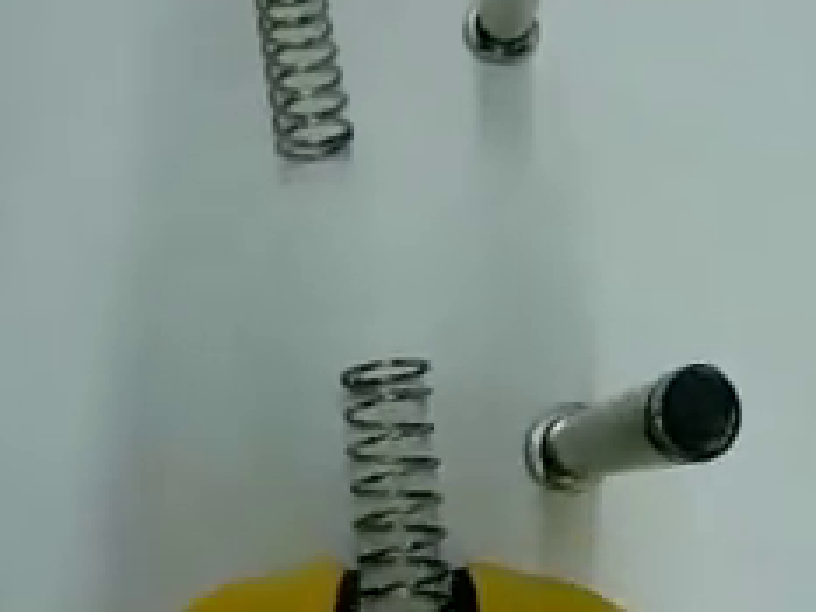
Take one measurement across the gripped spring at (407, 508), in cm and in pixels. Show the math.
Physical span ≈ 1.5 cm
Endpoints: (352, 512), (440, 506)
Span in the image = √((440 - 352)² + (512 - 506)²) = 88 px
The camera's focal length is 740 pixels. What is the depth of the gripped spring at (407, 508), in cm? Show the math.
Distance from the camera = focal length × physical span / span in the image = 740 × 1.5 / 88 = 12.6 cm
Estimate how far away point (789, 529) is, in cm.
12.3
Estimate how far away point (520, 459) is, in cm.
12.8
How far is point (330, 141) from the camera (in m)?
0.148
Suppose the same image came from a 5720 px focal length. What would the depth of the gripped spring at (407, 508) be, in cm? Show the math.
Distance from the camera = focal length × physical span / span in the image = 5720 × 1.5 / 88 = 97.5 cm
